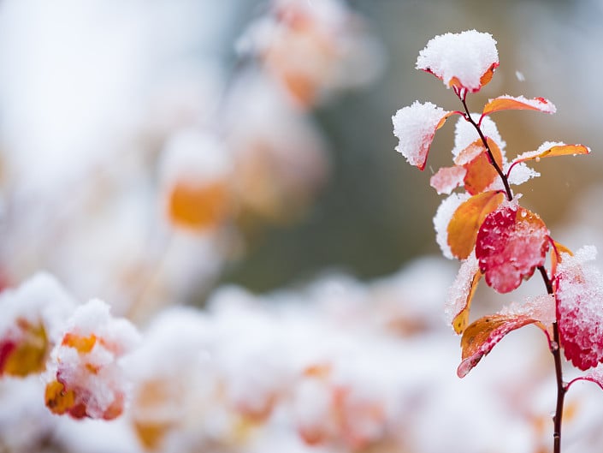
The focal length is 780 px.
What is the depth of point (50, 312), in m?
0.252
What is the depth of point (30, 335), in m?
0.252
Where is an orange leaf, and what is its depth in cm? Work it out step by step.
Pixel: (500, 328)
Edges: (457, 370), (552, 299)
Span in pixels = sqrt((552 - 457)^2 + (370 - 299)^2) = 119 px
Physical span ≈ 3.0 cm
Distance from the camera = focal length * physical span / span in pixels = 780 * 3.0 / 119 = 19.7 cm
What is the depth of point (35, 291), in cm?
25.5
